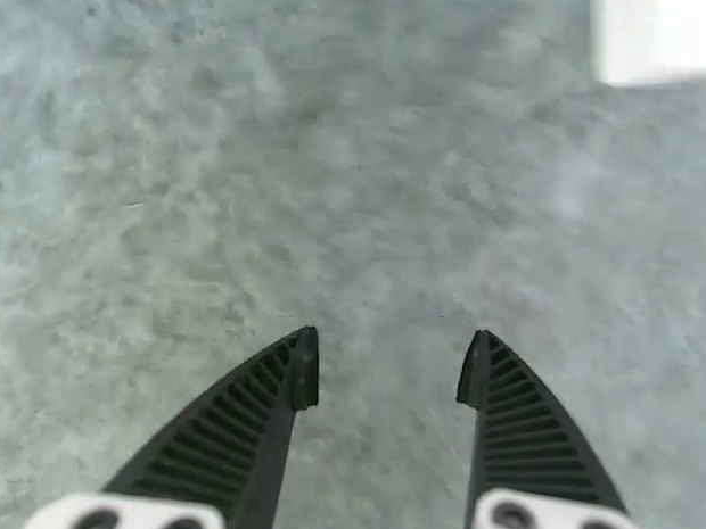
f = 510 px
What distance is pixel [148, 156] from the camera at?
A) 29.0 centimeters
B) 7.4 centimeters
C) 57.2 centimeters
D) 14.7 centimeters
D) 14.7 centimeters
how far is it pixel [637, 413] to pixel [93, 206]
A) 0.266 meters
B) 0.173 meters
B) 0.173 meters
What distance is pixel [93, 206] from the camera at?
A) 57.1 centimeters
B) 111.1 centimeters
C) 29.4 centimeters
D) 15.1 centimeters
D) 15.1 centimeters
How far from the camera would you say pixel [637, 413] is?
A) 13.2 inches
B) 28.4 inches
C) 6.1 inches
C) 6.1 inches
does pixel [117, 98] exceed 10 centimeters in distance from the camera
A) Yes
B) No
A) Yes
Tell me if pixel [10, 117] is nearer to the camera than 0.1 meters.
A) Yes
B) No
B) No
